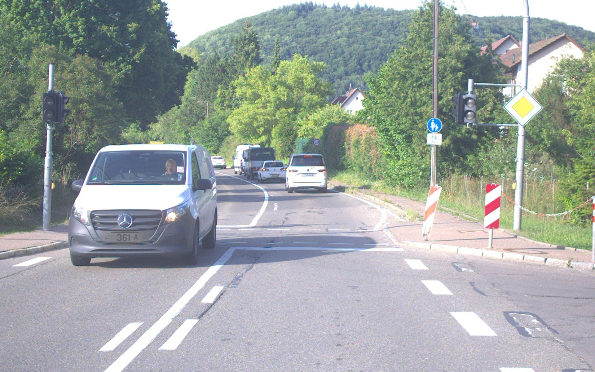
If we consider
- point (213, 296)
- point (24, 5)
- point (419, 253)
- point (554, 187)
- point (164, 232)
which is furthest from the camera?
point (24, 5)

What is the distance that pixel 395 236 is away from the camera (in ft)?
73.1

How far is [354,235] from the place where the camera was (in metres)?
22.7

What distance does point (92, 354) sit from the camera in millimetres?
8748

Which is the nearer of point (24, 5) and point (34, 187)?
point (34, 187)

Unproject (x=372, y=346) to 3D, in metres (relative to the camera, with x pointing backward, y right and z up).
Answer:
(-9.07, 0.66, -1.39)

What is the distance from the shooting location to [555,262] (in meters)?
16.9

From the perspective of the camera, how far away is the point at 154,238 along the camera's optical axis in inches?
630

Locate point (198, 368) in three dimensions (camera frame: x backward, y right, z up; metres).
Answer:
(-8.02, -0.74, -1.40)

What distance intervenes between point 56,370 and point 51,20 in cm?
5603

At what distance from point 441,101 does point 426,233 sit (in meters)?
21.9

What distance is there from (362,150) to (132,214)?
50817 mm

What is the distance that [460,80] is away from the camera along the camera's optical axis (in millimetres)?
43423

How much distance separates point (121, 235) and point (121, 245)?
46 cm

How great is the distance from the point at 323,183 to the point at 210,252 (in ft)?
110

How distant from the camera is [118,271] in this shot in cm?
1539

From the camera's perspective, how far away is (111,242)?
16.1m

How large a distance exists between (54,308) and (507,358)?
5324mm

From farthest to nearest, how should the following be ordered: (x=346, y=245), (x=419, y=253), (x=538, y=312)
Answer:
1. (x=346, y=245)
2. (x=419, y=253)
3. (x=538, y=312)

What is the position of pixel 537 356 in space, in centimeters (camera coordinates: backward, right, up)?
(-871, 199, -142)

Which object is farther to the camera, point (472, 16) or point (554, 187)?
point (472, 16)

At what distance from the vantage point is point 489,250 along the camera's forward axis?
17820mm
